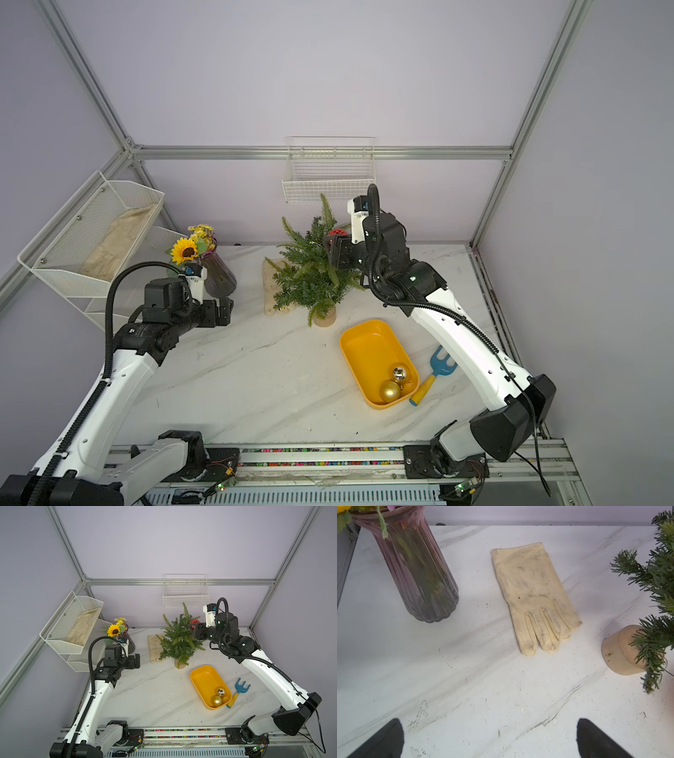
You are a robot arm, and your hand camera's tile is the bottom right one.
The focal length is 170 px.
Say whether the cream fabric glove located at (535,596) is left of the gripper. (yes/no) No
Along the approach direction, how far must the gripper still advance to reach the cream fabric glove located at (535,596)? ~30.0 cm
